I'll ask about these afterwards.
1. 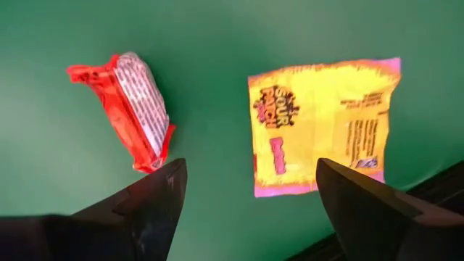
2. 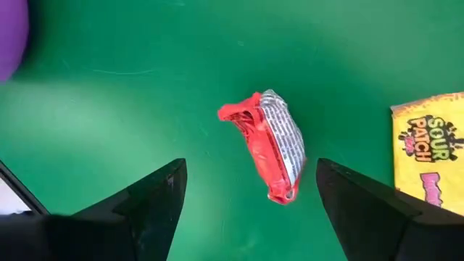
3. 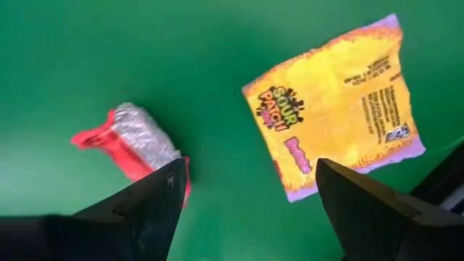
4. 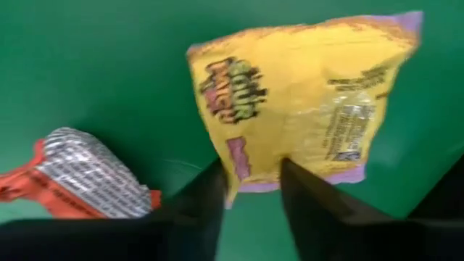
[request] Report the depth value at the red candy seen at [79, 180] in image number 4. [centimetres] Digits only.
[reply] 7.5
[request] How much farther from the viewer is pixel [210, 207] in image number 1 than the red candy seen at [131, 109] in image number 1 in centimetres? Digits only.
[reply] 4.3
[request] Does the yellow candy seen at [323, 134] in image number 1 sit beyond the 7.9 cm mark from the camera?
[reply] Yes
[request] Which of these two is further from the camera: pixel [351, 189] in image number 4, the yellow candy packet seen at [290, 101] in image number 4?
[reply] pixel [351, 189] in image number 4
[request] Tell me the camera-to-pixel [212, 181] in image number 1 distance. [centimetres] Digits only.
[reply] 15.3
